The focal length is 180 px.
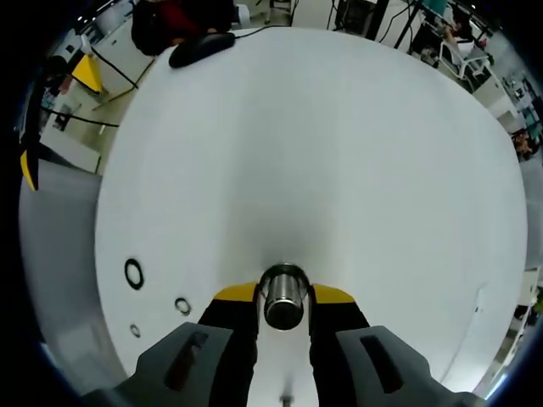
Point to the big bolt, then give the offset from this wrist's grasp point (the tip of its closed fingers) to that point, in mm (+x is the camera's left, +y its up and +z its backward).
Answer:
[284,295], offset (1, 20, 47)

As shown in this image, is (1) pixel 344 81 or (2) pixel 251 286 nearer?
(2) pixel 251 286

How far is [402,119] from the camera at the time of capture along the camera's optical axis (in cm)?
15.6

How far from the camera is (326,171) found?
0.15m

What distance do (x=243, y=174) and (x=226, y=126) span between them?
0.06 m

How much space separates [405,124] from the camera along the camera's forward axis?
0.15m

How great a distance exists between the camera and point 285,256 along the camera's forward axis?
0.14 m

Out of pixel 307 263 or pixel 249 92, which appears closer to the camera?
pixel 307 263

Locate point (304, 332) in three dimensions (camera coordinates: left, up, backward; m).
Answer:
(-0.023, -0.108, -0.128)

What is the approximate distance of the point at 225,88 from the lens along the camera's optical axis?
0.17 m

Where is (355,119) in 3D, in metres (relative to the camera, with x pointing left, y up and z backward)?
(-0.080, 0.091, -0.157)

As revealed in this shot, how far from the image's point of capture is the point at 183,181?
0.501ft

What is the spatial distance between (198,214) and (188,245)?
29mm

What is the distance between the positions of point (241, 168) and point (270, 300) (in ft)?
0.36

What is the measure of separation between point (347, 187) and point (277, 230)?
0.07 meters

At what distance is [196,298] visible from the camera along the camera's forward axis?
13.5 centimetres

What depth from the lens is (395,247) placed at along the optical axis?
13.6cm

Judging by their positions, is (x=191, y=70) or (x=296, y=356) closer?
(x=296, y=356)
